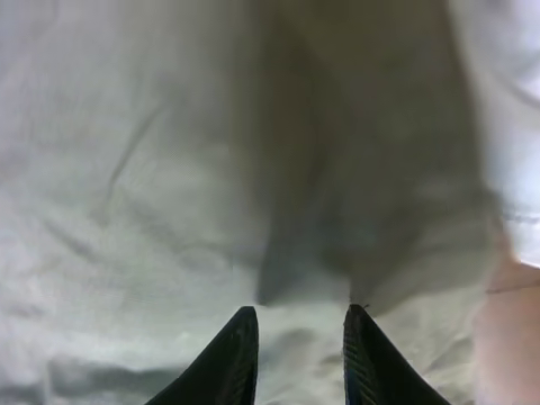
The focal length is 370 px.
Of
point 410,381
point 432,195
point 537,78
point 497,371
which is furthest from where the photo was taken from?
point 497,371

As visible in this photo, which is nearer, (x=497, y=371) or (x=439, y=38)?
(x=439, y=38)

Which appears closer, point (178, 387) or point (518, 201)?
point (178, 387)

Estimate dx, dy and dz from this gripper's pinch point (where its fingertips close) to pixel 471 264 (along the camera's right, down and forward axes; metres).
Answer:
(0.060, -0.013, 0.022)

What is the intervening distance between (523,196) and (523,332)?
0.200 ft

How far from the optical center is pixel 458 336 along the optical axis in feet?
0.420

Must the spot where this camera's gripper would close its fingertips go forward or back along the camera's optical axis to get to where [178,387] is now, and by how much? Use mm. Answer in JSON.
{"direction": "back", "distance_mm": 36}

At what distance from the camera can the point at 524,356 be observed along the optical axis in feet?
0.409

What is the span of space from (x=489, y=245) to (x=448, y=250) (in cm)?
1.4

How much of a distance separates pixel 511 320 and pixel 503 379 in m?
0.027

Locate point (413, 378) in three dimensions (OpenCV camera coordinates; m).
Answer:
(0.024, 0.029, 0.059)

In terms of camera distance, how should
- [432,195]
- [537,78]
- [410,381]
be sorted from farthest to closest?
[432,195]
[537,78]
[410,381]

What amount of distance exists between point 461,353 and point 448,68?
103 mm

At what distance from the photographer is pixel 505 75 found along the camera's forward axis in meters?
0.085

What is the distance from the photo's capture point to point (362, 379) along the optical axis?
0.224 ft

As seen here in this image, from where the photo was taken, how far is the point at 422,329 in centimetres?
12.6

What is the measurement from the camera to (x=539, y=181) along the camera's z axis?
0.088 m

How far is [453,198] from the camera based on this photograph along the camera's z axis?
0.355 ft

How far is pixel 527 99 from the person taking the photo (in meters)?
0.084

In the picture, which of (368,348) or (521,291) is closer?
(368,348)

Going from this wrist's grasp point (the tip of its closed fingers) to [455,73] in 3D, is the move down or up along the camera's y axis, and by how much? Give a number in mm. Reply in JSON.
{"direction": "up", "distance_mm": 70}

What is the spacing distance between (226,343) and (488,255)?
0.092 metres

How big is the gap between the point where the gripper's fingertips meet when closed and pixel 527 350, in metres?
0.092

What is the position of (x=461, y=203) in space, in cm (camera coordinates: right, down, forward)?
(6.0, 0.0, 10.9)

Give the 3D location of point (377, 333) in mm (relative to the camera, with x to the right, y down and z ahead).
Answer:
(23, 28, 75)

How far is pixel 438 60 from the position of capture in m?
0.095
